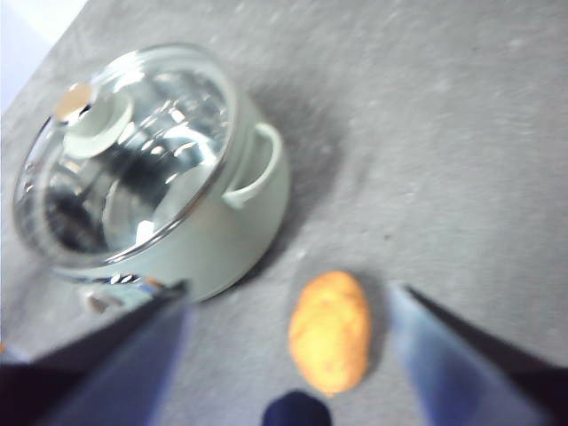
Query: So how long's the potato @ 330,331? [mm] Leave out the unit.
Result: 96
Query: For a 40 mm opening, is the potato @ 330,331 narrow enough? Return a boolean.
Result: false
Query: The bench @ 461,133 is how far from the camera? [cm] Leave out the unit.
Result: 40.2
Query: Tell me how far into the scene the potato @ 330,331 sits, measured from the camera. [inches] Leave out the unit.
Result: 12.0
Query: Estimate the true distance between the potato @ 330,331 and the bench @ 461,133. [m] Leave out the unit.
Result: 0.240
